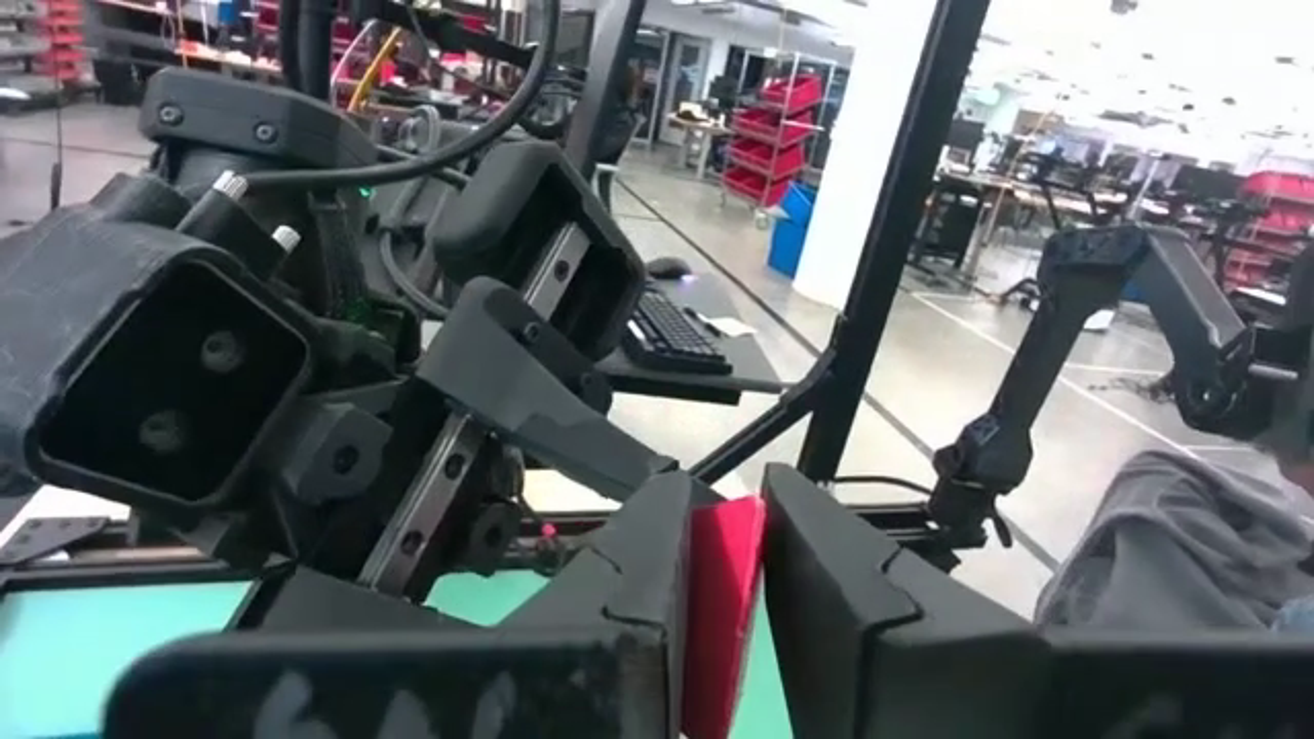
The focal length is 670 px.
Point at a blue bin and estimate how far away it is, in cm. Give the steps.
Position in the image: (791, 226)
Edges: (778, 272), (801, 185)
Span in the image = √((801 − 778)² + (272 − 185)²) = 90 px
Actual span ≈ 64.5 cm
Depth = focal length × actual span / span in the image = 670 × 64.5 / 90 = 480.2 cm
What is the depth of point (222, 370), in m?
0.131
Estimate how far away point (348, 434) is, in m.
0.143
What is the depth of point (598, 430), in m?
0.147
